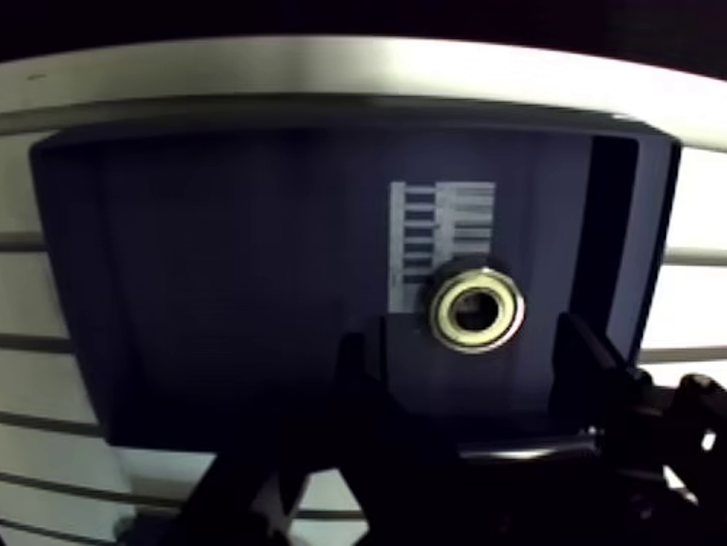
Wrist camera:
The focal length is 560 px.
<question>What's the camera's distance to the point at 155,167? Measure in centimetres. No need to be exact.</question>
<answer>Somewhere near 18 centimetres.</answer>
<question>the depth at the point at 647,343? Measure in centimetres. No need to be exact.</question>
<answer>It's about 22 centimetres away.</answer>
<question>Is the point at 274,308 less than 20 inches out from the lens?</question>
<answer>yep</answer>
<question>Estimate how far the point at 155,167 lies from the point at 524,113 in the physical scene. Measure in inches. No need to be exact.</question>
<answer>I get 5 inches.</answer>
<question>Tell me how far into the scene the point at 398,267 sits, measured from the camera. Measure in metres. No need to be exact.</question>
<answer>The depth is 0.20 metres.</answer>
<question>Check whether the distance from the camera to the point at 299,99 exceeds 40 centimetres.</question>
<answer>nope</answer>
